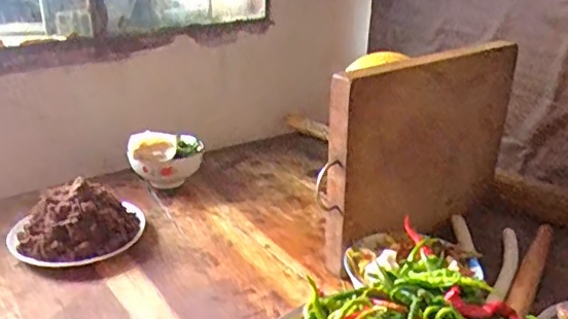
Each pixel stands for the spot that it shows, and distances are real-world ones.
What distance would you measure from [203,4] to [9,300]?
0.82 meters

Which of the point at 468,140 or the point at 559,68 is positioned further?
the point at 559,68

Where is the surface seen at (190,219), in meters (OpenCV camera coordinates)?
(-0.160, 0.103, 0.988)

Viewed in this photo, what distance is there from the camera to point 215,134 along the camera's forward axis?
1.64 meters

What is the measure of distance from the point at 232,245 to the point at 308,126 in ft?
1.81

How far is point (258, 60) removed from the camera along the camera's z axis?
1503 millimetres

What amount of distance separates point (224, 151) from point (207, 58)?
0.27 m

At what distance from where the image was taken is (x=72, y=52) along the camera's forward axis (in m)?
1.17

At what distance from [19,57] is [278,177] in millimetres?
543

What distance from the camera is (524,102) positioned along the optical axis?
113.7 cm

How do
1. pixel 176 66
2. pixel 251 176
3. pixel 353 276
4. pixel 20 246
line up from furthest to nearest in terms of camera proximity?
pixel 176 66, pixel 251 176, pixel 20 246, pixel 353 276

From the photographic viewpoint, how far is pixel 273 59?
1.52 metres

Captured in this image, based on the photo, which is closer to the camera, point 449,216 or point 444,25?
point 449,216

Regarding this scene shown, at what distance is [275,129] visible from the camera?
172.0 centimetres

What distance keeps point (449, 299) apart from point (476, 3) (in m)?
0.83

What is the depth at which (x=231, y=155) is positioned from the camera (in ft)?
4.15

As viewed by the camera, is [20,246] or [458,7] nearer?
[20,246]

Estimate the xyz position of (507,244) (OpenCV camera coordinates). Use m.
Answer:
(0.345, 0.131, 0.887)

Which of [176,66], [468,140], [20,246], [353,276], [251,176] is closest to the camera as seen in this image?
[353,276]

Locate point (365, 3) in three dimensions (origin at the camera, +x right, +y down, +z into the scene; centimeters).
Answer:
(22.0, -41.9, 154.6)

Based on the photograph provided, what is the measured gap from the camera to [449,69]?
851 millimetres

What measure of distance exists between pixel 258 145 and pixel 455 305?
821 millimetres

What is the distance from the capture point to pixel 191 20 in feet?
4.29
